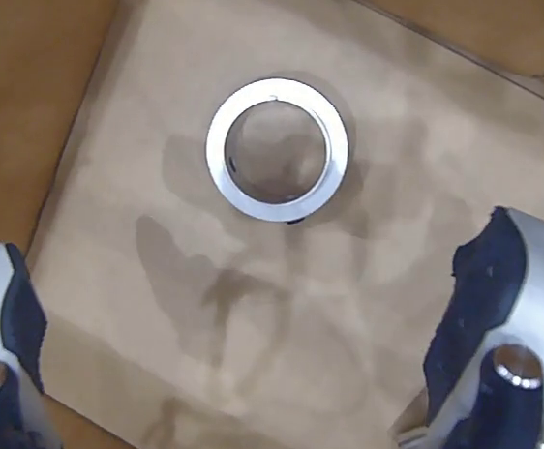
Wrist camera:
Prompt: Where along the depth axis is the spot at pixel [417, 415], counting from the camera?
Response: 7.4 inches

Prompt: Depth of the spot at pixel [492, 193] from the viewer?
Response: 6.4 inches

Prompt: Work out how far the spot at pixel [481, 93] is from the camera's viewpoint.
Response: 6.1 inches

